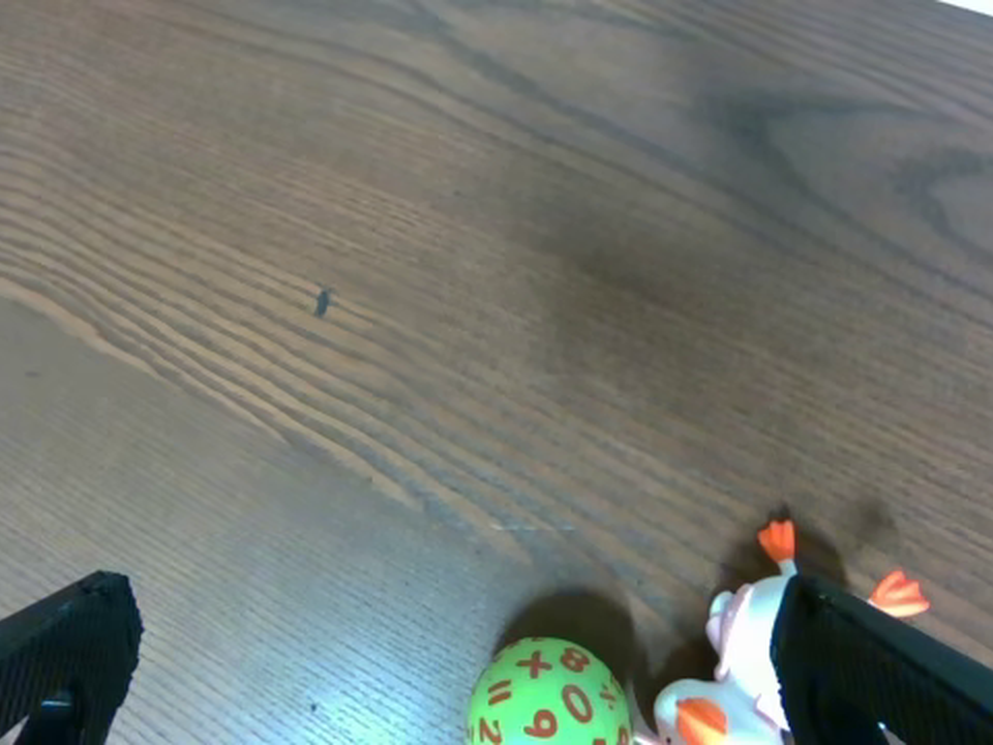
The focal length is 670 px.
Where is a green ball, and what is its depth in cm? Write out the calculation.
Pixel: (547, 700)
Opposite edges: (474, 691), (621, 691)
Size in pixels = 621 - 474 = 147 px
Physical size: about 5.8 cm
Distance = focal length * physical size / size in pixels = 670 * 5.8 / 147 = 26.4 cm
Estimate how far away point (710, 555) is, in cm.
30.7
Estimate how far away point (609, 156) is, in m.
0.354
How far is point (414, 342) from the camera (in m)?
0.346
